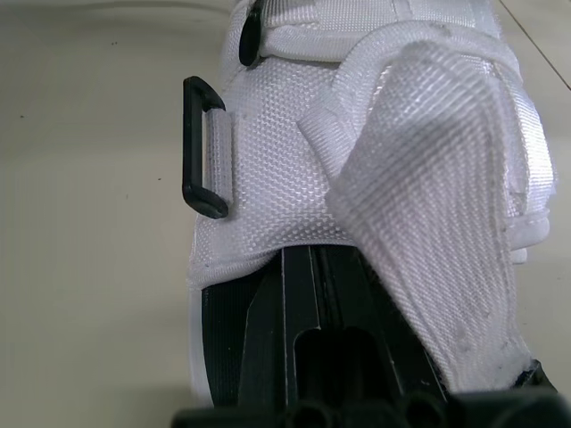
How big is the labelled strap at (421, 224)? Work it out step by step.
True size ≈ 5.7 cm
Edges: (400, 55), (440, 369)
Apparent size = √((440 − 400)² + (369 − 55)²) = 317 px
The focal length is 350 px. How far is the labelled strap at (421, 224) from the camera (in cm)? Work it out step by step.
Distance from the camera = focal length × true size ÷ apparent size = 350 × 5.7 ÷ 317 = 6.3 cm
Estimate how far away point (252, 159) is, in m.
0.089
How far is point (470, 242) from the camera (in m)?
0.061
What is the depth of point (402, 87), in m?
0.061
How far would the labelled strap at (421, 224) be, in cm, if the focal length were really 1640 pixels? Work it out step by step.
Distance from the camera = focal length × true size ÷ apparent size = 1640 × 5.7 ÷ 317 = 29.5 cm
